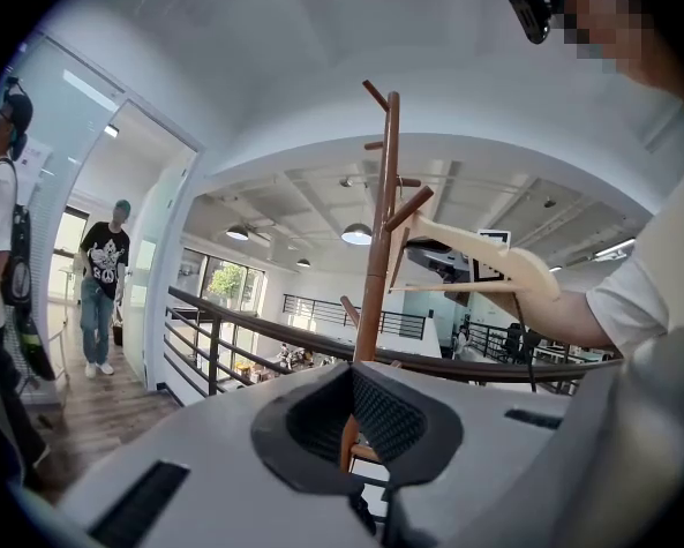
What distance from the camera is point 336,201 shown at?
400.5 centimetres

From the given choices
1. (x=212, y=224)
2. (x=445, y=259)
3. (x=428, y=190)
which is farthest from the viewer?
(x=212, y=224)

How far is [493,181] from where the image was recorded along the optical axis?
93.08 inches

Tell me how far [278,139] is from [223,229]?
4188mm

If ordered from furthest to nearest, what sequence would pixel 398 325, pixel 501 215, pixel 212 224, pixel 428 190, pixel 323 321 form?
pixel 323 321
pixel 398 325
pixel 212 224
pixel 501 215
pixel 428 190

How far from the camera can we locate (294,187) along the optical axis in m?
3.468

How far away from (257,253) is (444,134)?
18.628ft

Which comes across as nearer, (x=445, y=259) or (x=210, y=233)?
(x=445, y=259)

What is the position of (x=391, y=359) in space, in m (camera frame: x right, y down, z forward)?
(0.217, 0.376, 0.701)

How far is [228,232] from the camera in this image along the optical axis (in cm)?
347.3

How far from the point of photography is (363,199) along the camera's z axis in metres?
3.754

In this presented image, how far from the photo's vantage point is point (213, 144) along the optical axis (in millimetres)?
1408

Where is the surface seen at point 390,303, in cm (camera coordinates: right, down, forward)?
(179.3, 111.3, 624.8)

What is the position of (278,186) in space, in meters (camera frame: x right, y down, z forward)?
(-1.402, -1.937, 3.513)

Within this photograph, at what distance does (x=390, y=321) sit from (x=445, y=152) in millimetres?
5855

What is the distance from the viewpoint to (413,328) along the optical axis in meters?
5.740

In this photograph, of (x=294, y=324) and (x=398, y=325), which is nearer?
(x=398, y=325)

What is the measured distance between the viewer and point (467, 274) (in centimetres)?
25.9

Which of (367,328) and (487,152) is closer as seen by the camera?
(367,328)

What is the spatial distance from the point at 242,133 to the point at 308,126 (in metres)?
1.062

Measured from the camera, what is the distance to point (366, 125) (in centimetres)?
93.0

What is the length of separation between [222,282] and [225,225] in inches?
73.86

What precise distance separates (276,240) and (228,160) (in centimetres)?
419.2
